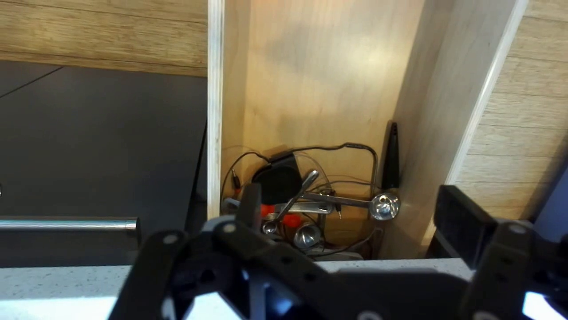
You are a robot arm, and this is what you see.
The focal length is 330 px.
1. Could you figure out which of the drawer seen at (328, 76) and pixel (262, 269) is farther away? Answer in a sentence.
The drawer seen at (328, 76) is the more distant one.
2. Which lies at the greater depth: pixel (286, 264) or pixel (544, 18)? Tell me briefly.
Pixel (544, 18), I'd say.
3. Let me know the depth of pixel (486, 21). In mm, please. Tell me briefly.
311 millimeters or so.
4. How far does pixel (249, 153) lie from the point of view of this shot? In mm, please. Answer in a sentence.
The depth is 400 millimeters.
